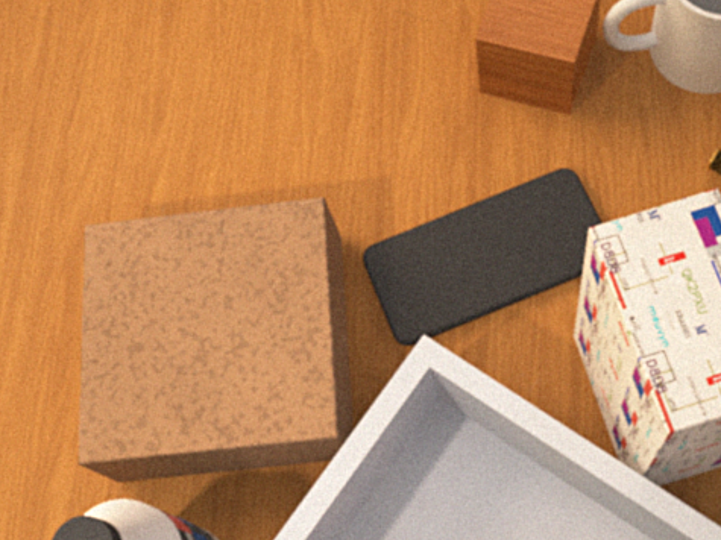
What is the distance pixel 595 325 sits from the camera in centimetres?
53.6

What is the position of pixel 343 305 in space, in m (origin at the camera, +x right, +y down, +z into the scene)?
(-0.011, 0.023, 0.651)

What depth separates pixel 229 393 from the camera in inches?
23.00

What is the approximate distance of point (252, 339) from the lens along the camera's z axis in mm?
594

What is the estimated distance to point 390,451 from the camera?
58.9 cm

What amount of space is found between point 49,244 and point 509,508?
35.6 centimetres

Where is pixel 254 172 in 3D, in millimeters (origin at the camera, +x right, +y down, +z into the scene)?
(-72, -66, 706)

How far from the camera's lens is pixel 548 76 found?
2.138 feet

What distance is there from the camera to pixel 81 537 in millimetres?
480

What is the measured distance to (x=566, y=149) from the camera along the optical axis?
2.220ft

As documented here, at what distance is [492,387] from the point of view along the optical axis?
0.548 m
